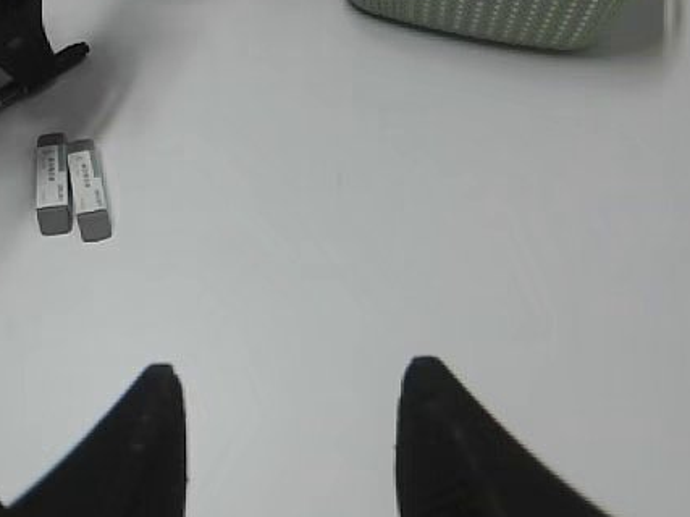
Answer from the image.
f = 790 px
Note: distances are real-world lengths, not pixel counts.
**how far between the spot at pixel (380, 490) and the spot at pixel (243, 306)**
Around 105 mm, point to point.

**how far between the spot at pixel (443, 89) and the spot at pixel (391, 70)**
Around 33 mm, point to point.

**how far between the spot at pixel (138, 480) and the spot at pixel (585, 403)**
Around 298 mm, point to point.

